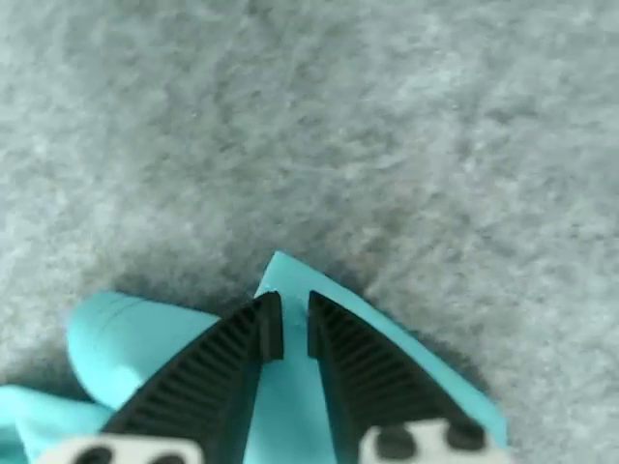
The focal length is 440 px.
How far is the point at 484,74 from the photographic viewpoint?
124 millimetres

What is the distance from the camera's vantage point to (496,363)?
15.7 centimetres

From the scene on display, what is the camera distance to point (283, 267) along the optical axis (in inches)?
5.57

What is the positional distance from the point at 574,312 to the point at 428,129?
83mm

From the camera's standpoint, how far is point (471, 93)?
0.13 m

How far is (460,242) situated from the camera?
5.57 inches

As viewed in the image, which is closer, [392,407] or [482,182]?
[392,407]

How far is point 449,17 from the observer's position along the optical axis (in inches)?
4.68

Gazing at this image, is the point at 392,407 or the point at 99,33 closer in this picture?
the point at 392,407

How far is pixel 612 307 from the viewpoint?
0.490ft

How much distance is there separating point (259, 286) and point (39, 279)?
0.07 meters

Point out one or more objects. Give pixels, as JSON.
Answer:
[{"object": "teal shirt", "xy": [127, 338]}]

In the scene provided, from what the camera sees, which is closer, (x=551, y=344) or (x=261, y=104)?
(x=261, y=104)

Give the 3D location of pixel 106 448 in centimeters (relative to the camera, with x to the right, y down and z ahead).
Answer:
(-3.3, 3.5, 7.2)

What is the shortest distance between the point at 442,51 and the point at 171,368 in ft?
0.35

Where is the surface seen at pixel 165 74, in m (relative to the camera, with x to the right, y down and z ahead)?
(-0.040, -0.045, 0.125)

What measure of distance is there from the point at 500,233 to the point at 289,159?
0.07 m

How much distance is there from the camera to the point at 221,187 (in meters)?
0.14
